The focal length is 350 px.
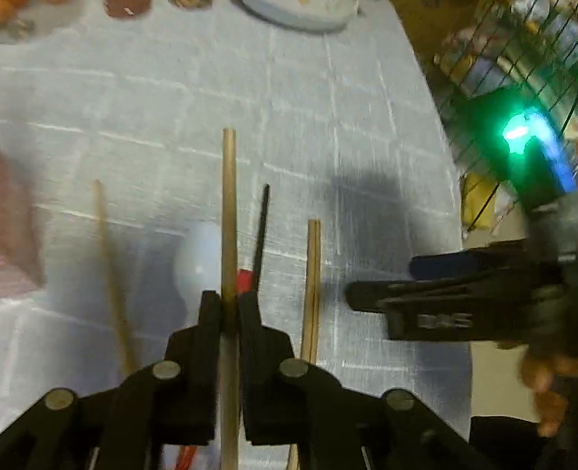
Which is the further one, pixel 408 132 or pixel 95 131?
pixel 408 132

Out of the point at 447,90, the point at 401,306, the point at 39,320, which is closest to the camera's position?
the point at 401,306

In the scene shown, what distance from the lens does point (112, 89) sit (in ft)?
0.846

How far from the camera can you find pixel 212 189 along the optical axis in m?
0.250

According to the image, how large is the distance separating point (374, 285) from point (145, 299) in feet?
0.463

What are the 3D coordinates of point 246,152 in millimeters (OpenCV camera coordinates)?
(-34, -67, 274)

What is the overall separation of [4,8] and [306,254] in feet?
1.342

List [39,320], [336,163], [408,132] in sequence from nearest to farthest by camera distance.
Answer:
1. [39,320]
2. [336,163]
3. [408,132]

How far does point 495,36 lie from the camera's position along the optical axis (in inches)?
16.49

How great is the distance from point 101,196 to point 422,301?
0.214 m

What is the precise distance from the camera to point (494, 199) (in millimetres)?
546

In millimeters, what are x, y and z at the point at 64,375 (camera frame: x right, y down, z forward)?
(-132, 89, 165)

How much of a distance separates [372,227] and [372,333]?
8.8 centimetres

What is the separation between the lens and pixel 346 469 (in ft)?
0.160

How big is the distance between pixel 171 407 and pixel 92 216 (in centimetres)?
19.0

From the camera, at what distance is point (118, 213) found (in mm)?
219

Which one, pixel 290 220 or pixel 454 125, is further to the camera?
pixel 454 125

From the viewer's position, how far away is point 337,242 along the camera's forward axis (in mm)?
267

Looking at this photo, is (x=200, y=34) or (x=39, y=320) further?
(x=200, y=34)

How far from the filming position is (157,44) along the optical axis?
0.298m

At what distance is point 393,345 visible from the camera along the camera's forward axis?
0.247 m

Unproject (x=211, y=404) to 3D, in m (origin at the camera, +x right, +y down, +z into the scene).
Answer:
(-0.015, 0.037, 0.067)

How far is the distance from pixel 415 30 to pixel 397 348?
3.566ft
